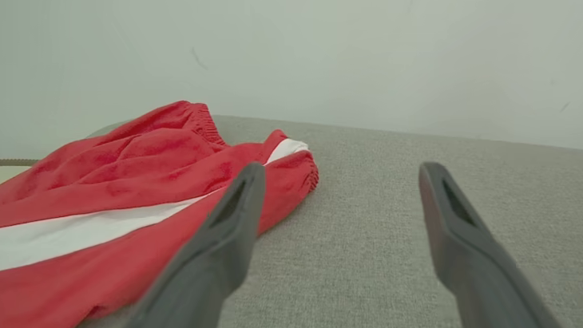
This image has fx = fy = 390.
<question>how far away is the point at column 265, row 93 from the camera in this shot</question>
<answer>60.0cm</answer>
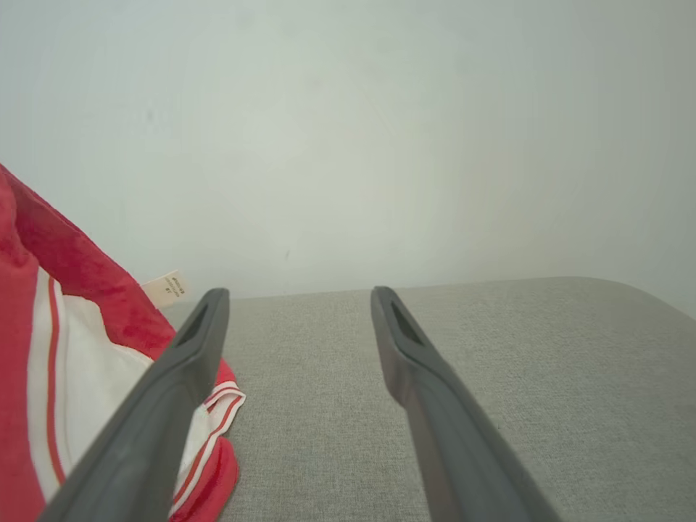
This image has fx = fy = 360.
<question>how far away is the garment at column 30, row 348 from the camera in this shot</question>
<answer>15.2cm</answer>
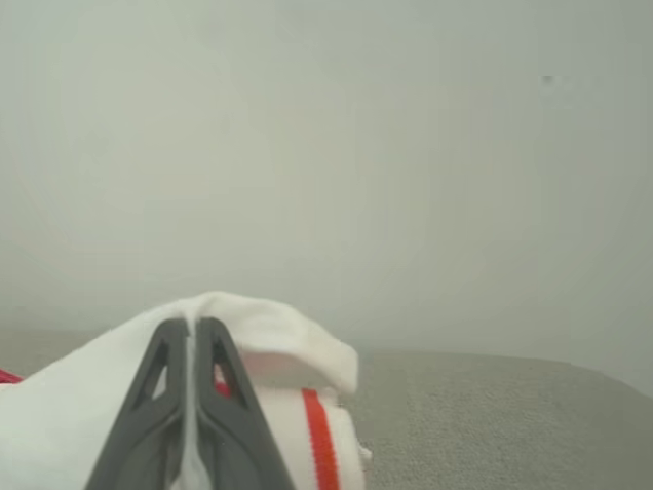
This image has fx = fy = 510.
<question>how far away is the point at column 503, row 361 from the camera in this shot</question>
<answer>45.9cm</answer>
